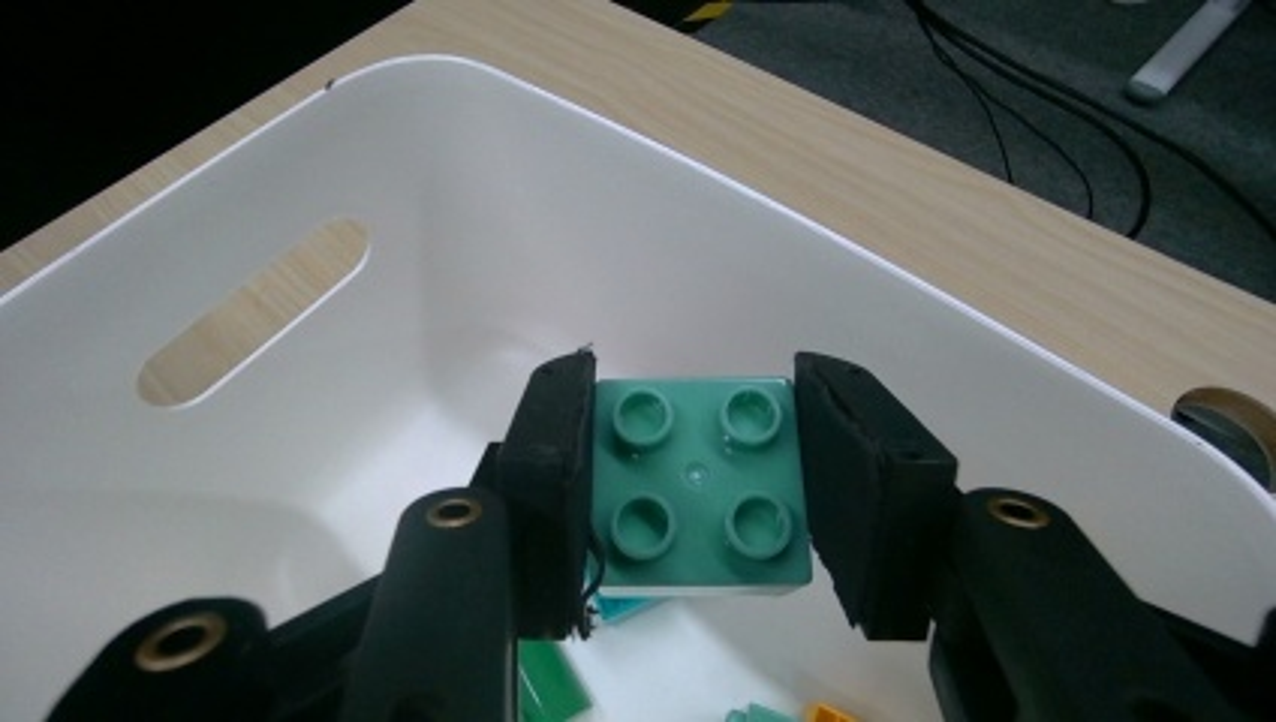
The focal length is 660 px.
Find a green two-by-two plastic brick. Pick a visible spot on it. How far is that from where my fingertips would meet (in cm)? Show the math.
Where the fingertips would meet: at (688, 398), depth ~ 11.2 cm
Green two-by-two plastic brick: at (696, 458), depth ~ 9.8 cm
Ahead = object depth - fingertip depth = 9.8 - 11.2 = -1.4 cm
Right of the fingertips ~ 0.0 cm
Down from the fingertips ~ 0.8 cm
Straight-line distance = sqrt(ahead**2 + right**2 + down**2) = sqrt((-1.4)**2 + 0.0**2 + 0.8**2) = 1.6 cm
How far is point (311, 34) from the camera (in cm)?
56.2
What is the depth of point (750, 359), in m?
0.21
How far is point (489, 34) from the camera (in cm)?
44.4
